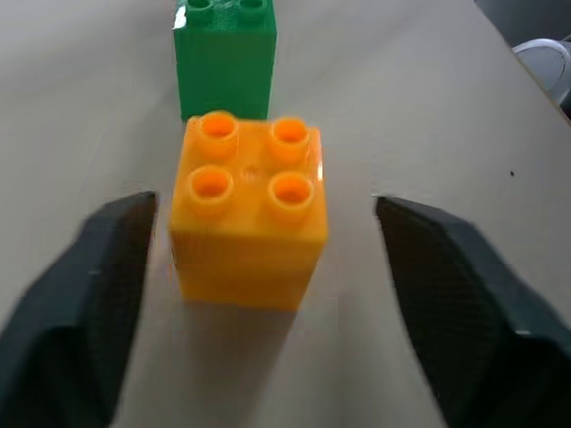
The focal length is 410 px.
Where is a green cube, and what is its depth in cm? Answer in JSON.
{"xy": [225, 32], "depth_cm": 12.8}
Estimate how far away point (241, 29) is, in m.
0.128
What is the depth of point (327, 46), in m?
0.181
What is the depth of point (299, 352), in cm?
10.1
